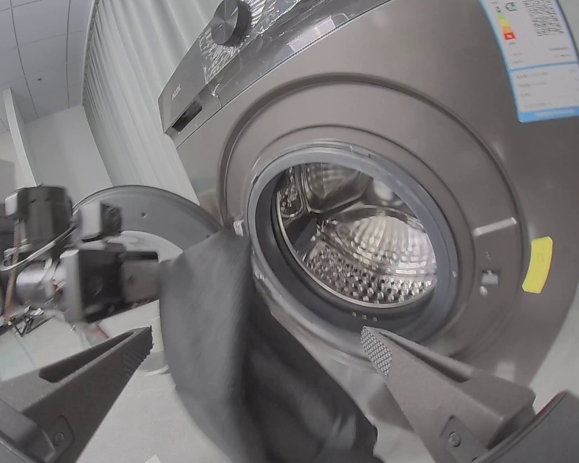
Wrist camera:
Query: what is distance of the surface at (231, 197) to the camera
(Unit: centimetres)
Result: 40.4 centimetres
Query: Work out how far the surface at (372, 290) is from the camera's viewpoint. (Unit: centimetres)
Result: 53.1 centimetres
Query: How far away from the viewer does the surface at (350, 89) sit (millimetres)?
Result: 189 millimetres
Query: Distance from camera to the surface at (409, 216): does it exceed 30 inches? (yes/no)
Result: No
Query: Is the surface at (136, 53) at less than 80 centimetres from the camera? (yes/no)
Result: No
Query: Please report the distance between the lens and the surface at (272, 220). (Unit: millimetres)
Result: 436 millimetres
